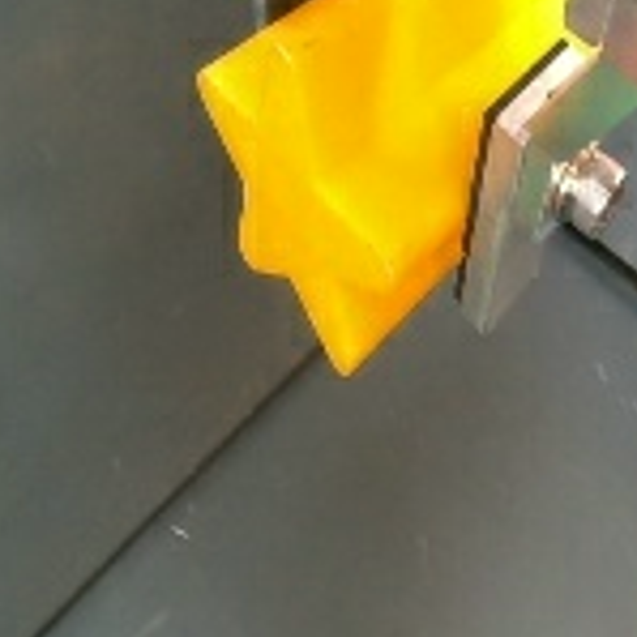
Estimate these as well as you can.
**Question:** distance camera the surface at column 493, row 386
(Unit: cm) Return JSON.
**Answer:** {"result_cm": 33.5}

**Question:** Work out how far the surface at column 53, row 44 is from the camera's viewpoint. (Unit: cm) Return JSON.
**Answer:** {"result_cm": 26.7}

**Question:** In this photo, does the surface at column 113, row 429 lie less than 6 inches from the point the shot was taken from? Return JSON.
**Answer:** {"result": false}

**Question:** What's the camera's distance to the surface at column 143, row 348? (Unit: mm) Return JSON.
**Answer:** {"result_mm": 289}

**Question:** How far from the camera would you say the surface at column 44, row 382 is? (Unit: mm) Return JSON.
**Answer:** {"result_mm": 268}

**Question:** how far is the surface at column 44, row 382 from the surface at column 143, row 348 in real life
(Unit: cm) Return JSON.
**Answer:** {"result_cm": 4.0}

